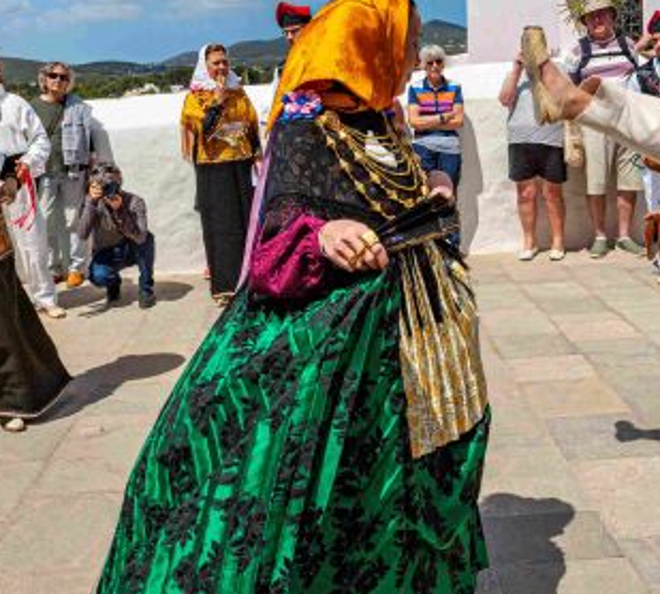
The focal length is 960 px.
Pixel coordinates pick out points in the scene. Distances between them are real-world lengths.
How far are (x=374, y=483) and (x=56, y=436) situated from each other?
2872 mm

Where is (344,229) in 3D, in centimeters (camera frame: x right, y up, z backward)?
(3, 15, -212)

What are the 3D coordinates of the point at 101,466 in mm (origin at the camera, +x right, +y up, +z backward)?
(-1000, -735, -4307)

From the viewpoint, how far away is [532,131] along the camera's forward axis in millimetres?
7805

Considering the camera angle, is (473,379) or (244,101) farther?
(244,101)

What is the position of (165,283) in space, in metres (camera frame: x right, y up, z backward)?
(-1.39, 0.13, -8.17)

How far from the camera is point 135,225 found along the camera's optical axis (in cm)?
707

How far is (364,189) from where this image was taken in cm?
225

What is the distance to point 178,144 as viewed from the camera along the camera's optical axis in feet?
26.9

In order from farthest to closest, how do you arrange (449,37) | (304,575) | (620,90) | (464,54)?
(449,37) → (464,54) → (620,90) → (304,575)

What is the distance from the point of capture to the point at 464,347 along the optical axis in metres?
2.35

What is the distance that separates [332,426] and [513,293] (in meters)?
4.98

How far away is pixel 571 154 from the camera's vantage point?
771cm

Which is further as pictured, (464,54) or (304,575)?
(464,54)

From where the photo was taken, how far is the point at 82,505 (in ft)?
12.8

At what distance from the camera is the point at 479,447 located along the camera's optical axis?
2387mm

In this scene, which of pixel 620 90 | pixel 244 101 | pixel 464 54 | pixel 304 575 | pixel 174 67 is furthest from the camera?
pixel 464 54

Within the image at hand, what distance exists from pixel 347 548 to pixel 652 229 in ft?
7.12

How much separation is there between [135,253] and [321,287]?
5258 mm

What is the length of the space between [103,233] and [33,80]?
308 centimetres

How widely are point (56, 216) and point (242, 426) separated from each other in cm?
599

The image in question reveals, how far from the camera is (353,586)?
222 cm

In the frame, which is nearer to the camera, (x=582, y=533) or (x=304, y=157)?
(x=304, y=157)
